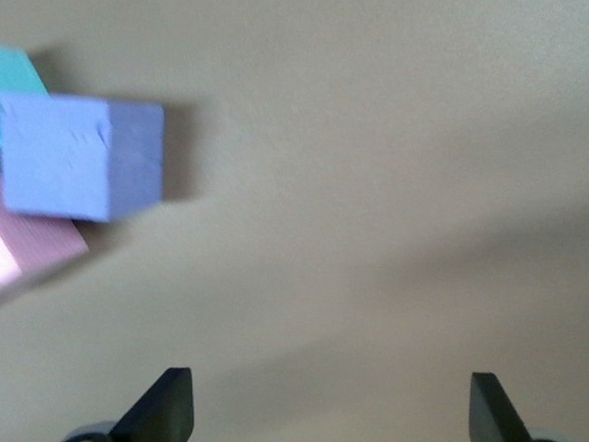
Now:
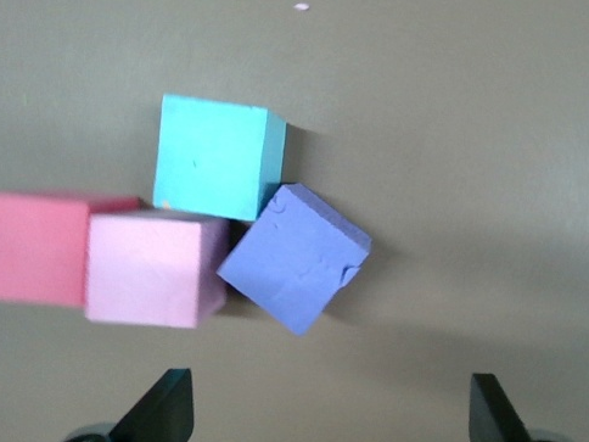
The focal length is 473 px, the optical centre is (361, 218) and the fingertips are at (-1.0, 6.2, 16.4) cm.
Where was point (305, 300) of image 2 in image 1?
[88, 184]
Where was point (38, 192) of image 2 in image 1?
out of view
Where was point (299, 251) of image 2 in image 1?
[55, 141]
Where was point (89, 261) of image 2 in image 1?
out of view
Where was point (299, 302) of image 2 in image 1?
[85, 189]
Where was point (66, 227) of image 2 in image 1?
out of view
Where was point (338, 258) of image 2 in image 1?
[88, 125]
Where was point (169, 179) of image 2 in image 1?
out of view
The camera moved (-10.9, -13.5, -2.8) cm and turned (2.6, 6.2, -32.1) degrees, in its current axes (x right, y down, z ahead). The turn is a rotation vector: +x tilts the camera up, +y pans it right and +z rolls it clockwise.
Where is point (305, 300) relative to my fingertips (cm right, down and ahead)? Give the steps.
In image 1: (88, 184)
Lens distortion: small
With the camera's turn undone = (88, 184) rotated by (-2.6, -6.2, 32.1) degrees = (80, 41)
Parallax in y = 41 − 300 = -259 px
Pixels from centre = 41 − 218 = -177 px
Depth = (focal length × move down − pixels from centre × move ahead) / parallax = (473 × (-13.5) − (-177) × (-2.8)) / (-259) = (-6385.5 − 495.6) / (-259) = -6881.1 / (-259) = 26.6 cm
Right of the camera = (x − centre x) × depth / focal length = (305 − 361) × 26.6 / 473 = -3.1 cm
Down from the camera = (y − centre y) × depth / focal length = (300 − 218) × 26.6 / 473 = 4.6 cm
From the fingertips = (right, down, depth) − fingertips = (-3.1, 4.6, 26.6) − (-1.0, 6.2, 16.4) = (-2.1, -1.6, 10.2) cm
Would closing now pinch that exact spot? no
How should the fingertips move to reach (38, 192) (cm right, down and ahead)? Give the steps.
In image 1: out of view, so can't triangulate
Depth ≈ 29.7 cm
Right of the camera ≈ -20.5 cm
Down from the camera ≈ -1.6 cm
From the fingertips = (right, down, depth) − fingertips = (-20.5, -1.6, 29.7) − (-1.0, 6.2, 16.4) = (-19.5, -7.8, 13.3) cm
Would closing now pinch that exact spot? no
